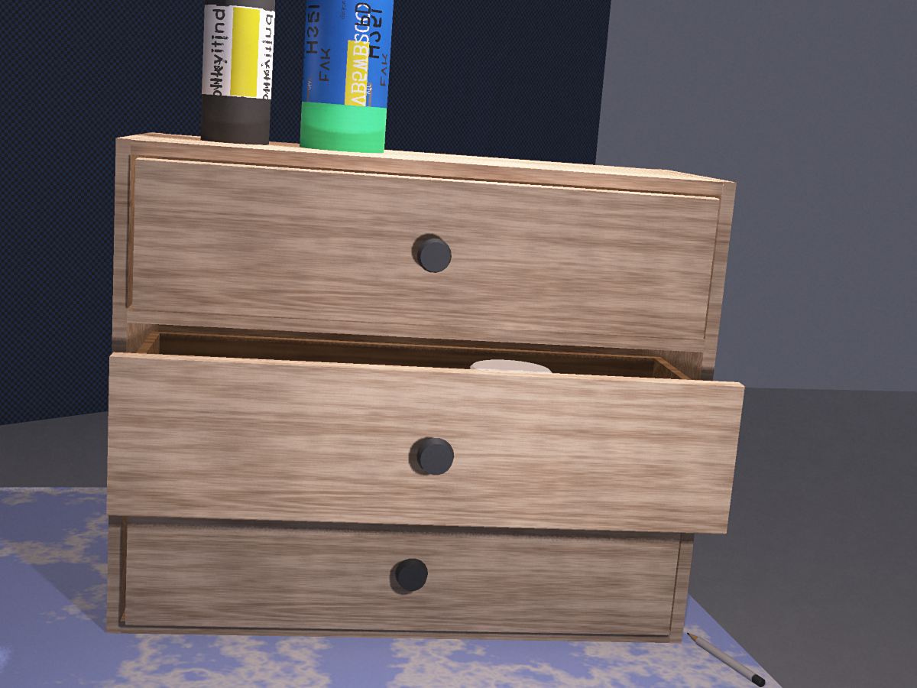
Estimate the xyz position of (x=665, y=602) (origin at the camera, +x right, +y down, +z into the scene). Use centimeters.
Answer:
(18.5, 23.1, 104.8)

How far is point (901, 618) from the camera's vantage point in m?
3.262

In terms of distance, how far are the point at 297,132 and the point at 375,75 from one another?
4228 mm

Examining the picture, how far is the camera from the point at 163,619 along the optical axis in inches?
39.18

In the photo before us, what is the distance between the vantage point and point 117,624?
1.003 meters

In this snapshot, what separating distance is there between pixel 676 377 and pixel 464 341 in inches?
9.77

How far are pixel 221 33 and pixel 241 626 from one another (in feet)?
1.664

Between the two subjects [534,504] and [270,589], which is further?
[270,589]

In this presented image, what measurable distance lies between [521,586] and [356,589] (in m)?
0.145

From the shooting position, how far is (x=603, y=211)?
97.1 centimetres

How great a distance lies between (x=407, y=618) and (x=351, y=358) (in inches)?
9.36

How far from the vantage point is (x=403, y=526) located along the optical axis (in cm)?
100.4

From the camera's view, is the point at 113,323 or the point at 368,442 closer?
the point at 368,442

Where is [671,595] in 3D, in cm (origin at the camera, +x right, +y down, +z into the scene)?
(19.1, 22.6, 104.7)

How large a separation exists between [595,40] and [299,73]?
6.627 ft

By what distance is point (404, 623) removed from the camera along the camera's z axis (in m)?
1.022

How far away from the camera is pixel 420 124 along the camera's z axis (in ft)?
18.493

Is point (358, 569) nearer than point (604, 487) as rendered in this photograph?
No

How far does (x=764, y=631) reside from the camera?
310.1cm

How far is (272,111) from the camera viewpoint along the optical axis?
5.029 metres

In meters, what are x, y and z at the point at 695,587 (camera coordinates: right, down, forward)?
(0.681, 0.701, 3.368)
